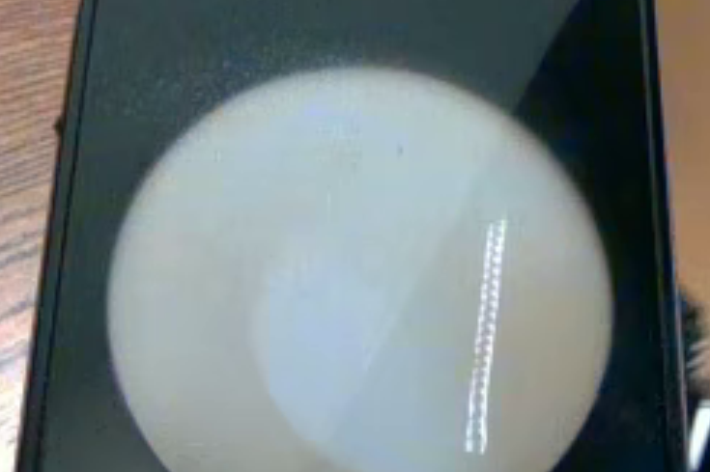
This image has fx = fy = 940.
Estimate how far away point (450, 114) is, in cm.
10.2
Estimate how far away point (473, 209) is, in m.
0.100
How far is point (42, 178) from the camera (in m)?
0.230
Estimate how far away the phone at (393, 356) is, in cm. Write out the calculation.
Physical span ~ 6.6 cm
Opposite edges: (33, 356), (679, 356)
Apparent span = 679 - 33 = 646 px
Depth = focal length * physical span / apparent span = 940 * 6.6 / 646 = 9.6 cm
